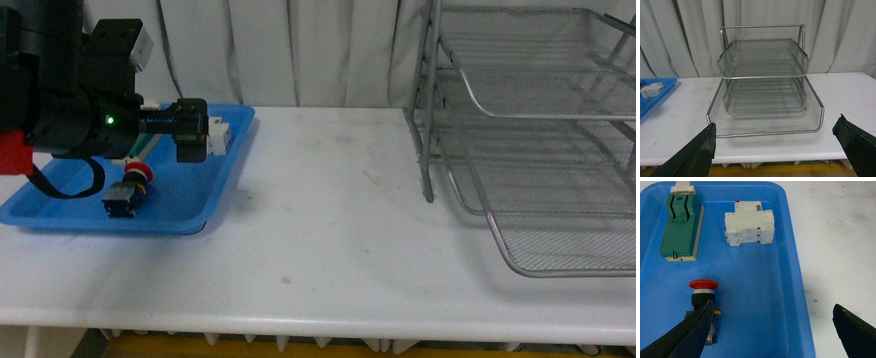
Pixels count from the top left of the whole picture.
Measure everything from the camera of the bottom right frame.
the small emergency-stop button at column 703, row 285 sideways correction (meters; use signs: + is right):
-0.076
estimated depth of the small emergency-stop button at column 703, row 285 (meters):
0.184
